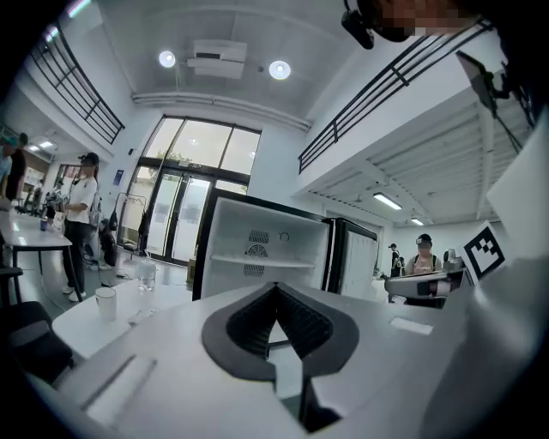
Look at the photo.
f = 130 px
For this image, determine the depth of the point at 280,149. 341 centimetres
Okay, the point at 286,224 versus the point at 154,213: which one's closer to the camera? The point at 286,224
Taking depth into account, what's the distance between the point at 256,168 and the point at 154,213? 289 centimetres
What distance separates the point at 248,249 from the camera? 52 centimetres
